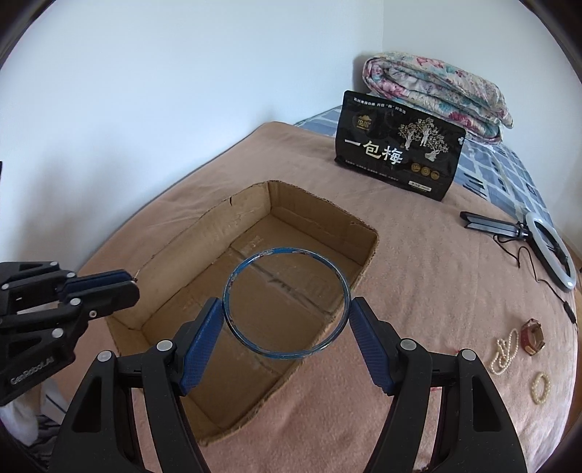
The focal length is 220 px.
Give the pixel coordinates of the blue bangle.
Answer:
[286,302]

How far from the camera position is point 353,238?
0.813 ft

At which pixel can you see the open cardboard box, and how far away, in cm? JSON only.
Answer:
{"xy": [255, 291], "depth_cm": 24.4}

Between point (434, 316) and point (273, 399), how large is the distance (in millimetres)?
203

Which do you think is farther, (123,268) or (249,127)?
(249,127)

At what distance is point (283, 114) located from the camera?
59.2cm

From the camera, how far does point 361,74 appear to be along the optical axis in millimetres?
855

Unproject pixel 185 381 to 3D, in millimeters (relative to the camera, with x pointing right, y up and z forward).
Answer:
(-35, -49, 62)

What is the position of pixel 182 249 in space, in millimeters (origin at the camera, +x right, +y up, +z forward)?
(-117, -8, 233)

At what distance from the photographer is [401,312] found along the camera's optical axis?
0.732 feet

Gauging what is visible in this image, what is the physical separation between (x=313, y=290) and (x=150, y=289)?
0.183 meters

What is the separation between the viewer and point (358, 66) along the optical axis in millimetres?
798

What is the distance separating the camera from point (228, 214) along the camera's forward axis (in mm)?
270

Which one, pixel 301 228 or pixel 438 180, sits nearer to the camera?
pixel 301 228

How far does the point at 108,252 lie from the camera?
0.291 m

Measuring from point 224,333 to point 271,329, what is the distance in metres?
0.049

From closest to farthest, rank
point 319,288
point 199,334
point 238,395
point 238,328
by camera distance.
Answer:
point 199,334
point 238,395
point 238,328
point 319,288

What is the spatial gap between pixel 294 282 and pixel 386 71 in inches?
40.15

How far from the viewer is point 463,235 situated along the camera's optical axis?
0.978 ft
